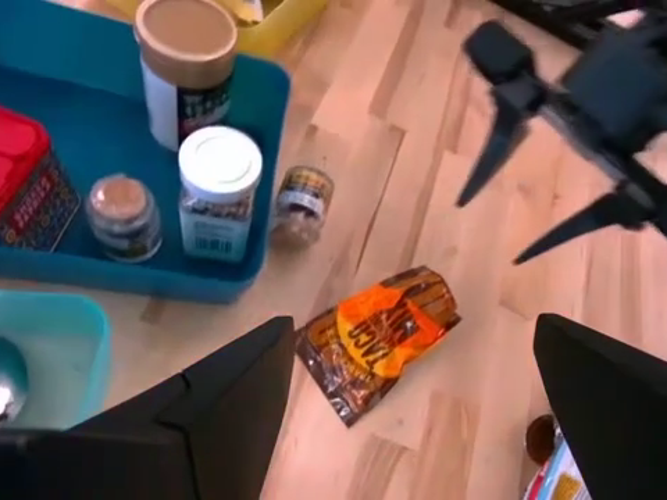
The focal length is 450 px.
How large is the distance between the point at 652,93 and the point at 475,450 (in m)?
0.270

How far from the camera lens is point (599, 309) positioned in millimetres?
421

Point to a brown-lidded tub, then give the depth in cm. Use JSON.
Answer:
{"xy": [184, 50], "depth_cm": 28.1}

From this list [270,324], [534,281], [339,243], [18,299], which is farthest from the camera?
[534,281]

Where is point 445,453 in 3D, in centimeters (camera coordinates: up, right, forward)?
(-15.3, 8.4, 32.9)

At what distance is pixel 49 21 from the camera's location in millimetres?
341

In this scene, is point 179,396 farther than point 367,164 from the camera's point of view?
No

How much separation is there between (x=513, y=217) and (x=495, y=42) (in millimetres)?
216

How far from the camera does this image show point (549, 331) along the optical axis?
9.4cm

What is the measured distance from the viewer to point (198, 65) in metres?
0.283

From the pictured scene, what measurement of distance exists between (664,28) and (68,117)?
1.339ft

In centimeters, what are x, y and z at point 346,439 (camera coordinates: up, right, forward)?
(-13.4, 1.0, 31.7)

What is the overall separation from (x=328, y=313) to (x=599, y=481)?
276mm

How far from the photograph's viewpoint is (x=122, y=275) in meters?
0.283

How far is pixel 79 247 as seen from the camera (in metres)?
0.328

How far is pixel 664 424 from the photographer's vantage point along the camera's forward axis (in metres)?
0.061

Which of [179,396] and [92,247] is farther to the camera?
[92,247]

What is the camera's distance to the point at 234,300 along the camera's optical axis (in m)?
0.328

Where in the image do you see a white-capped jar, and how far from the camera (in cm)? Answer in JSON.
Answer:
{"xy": [217, 188], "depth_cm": 25.2}
